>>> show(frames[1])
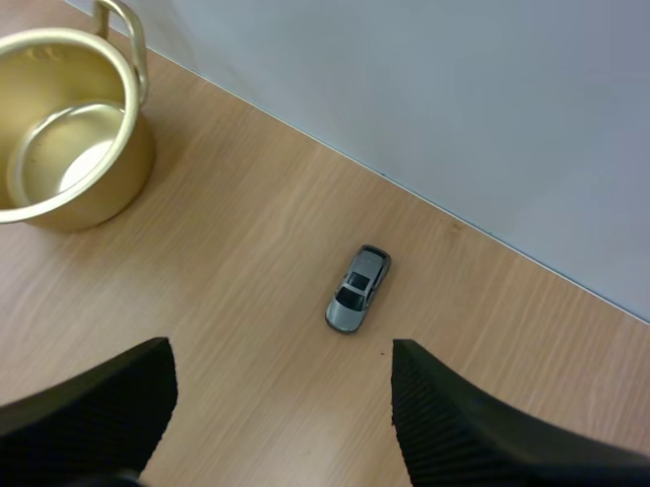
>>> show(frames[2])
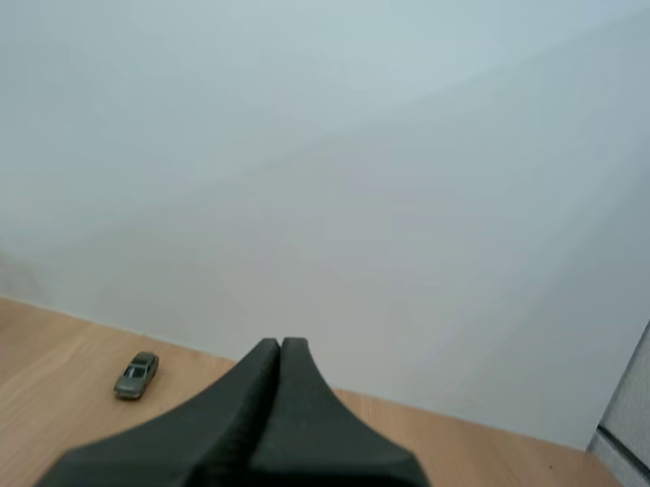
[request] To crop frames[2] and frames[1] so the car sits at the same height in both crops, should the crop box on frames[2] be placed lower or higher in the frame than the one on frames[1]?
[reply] Lower.
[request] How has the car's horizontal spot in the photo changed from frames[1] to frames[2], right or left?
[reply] Left.
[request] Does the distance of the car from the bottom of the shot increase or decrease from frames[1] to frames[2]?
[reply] Decrease.
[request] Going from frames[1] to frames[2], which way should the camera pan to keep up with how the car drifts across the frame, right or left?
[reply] Left.
